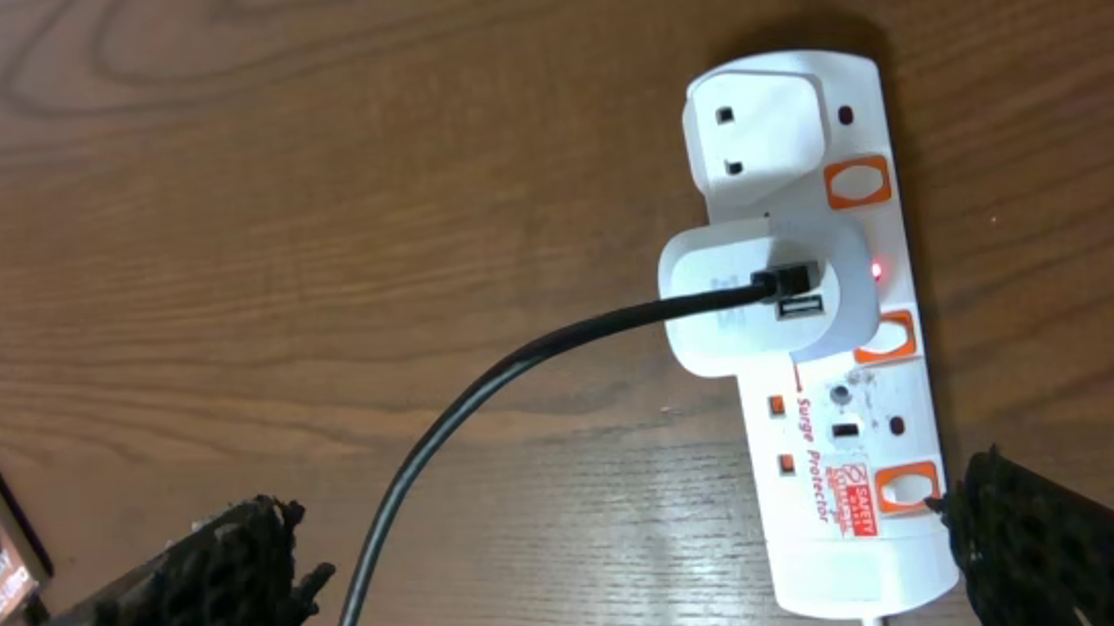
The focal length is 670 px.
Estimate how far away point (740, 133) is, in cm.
23.5
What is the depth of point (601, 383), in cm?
29.5
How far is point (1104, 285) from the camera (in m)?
0.225
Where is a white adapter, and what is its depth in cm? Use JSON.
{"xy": [787, 127], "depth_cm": 22.9}
